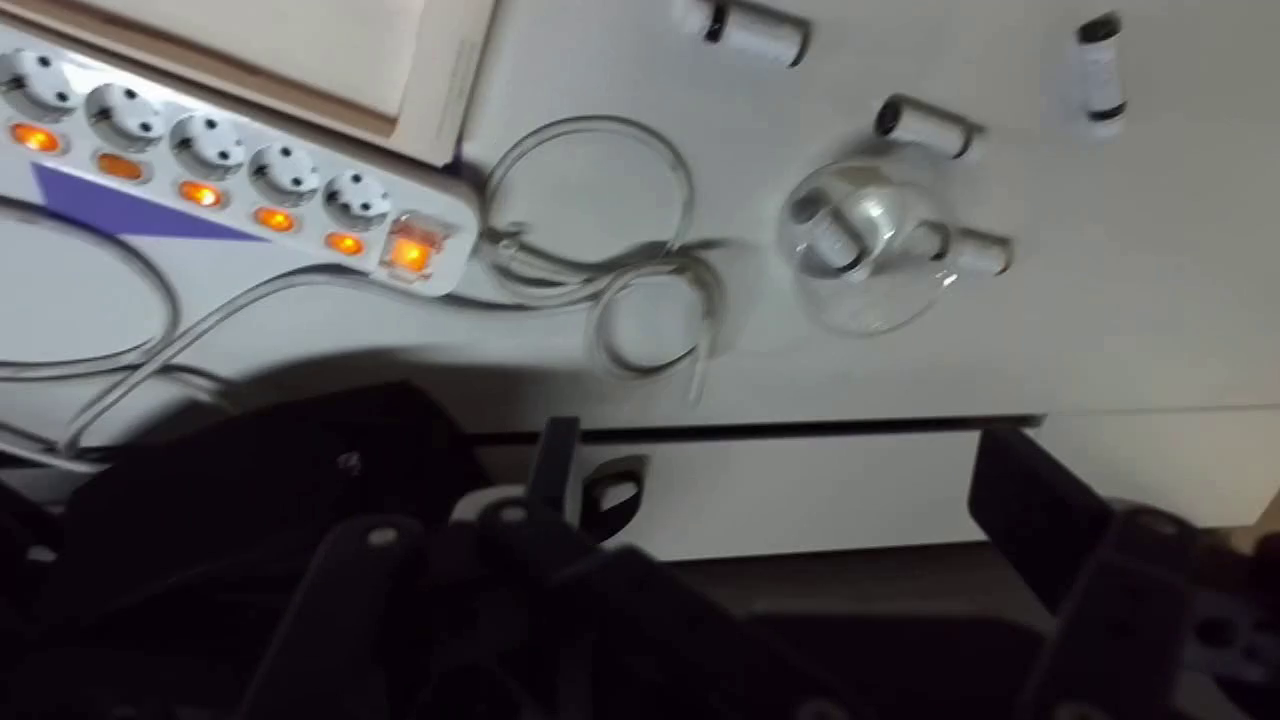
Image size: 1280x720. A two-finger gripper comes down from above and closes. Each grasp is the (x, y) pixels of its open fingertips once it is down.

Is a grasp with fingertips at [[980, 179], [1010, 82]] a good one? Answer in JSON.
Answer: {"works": false, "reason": "misses"}

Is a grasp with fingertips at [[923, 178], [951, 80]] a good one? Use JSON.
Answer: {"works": true}

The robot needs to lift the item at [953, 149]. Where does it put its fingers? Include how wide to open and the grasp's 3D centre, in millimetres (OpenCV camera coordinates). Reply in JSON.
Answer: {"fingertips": [[913, 158], [943, 96]], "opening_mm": 45, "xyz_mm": [199, -166, 516]}

